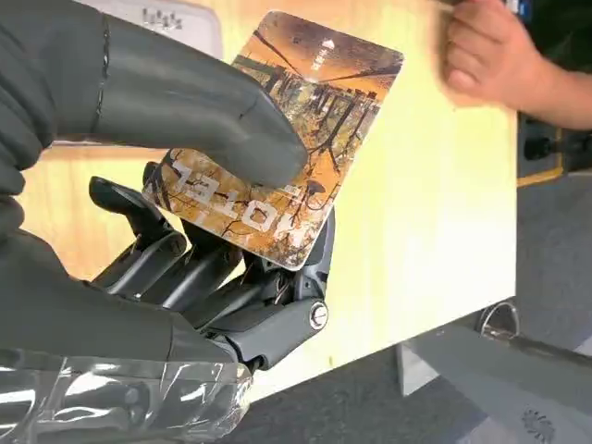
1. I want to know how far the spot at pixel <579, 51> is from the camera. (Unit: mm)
approx. 626 millimetres
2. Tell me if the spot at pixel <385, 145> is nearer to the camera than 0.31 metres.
no
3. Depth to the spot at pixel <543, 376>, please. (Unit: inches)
approx. 48.0 inches
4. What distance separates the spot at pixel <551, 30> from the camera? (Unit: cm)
approx. 64.4 centimetres
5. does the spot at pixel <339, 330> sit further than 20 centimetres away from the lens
yes
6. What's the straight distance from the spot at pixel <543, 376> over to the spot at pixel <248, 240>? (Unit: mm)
approx. 1429 millimetres
